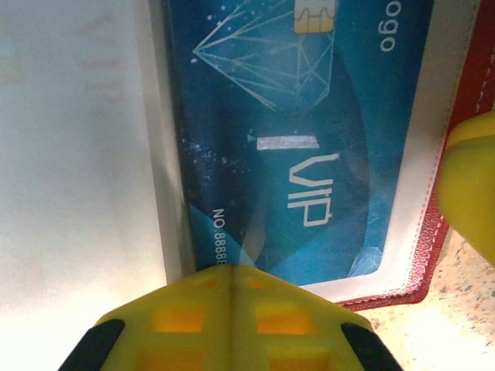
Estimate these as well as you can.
Q: If you average the pixel positions of the pale pocket at pixel column 50, row 141 and the blue credit card at pixel column 297, row 123, is the result to the right or left of the blue credit card at pixel column 297, row 123?
A: left
Q: In which direction, rightward or leftward from the camera, would a sideways sweep of the blue credit card at pixel column 297, row 123 bring it into contact with the pale pocket at pixel column 50, row 141?
A: leftward
